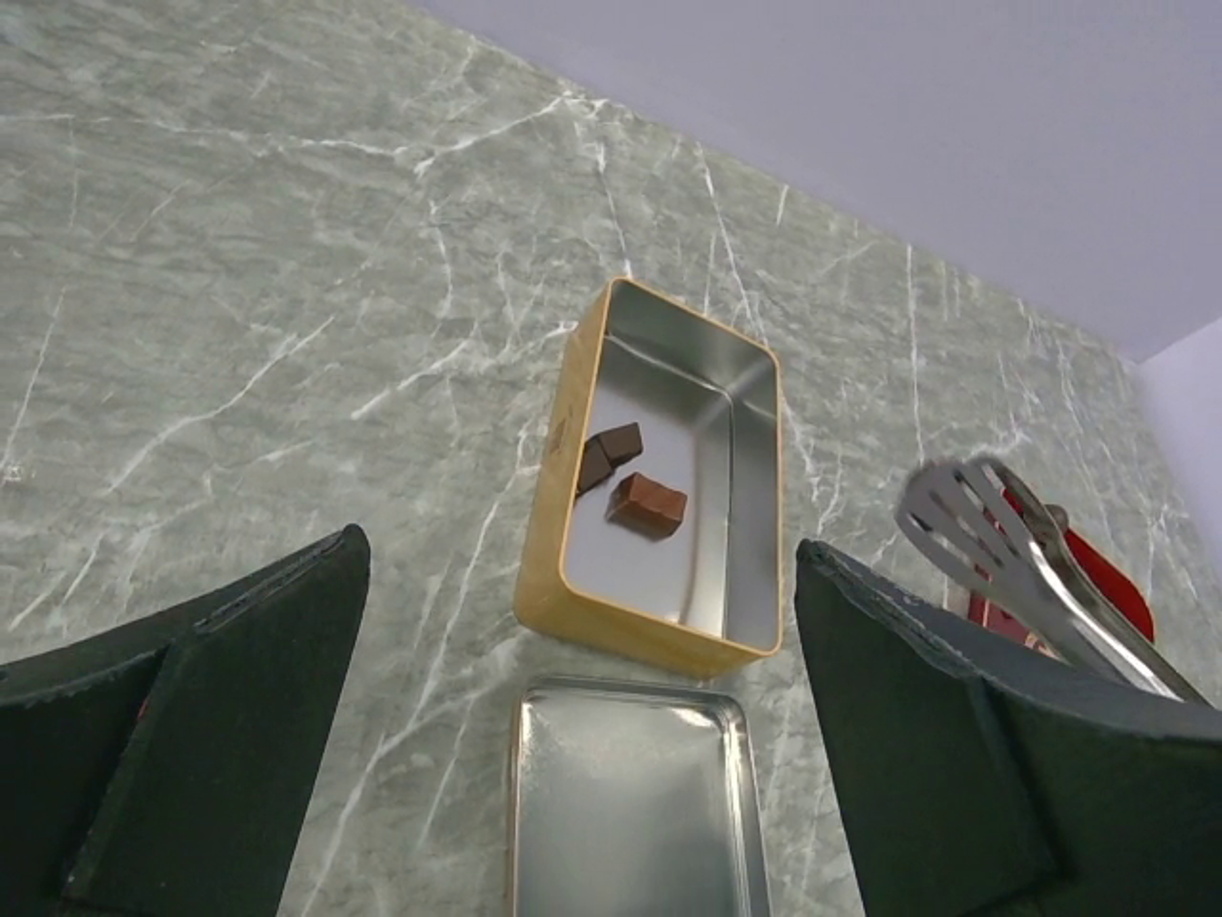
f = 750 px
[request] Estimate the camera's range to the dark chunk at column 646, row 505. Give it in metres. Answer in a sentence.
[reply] The dark chunk at column 646, row 505 is at a depth of 0.385 metres.
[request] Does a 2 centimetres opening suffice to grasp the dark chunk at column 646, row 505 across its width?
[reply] no
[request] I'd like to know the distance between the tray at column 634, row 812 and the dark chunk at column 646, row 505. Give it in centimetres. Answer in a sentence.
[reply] The tray at column 634, row 812 and the dark chunk at column 646, row 505 are 14.4 centimetres apart.
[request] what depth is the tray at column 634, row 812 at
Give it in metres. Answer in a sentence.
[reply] From the lens, the tray at column 634, row 812 is about 0.326 metres away.
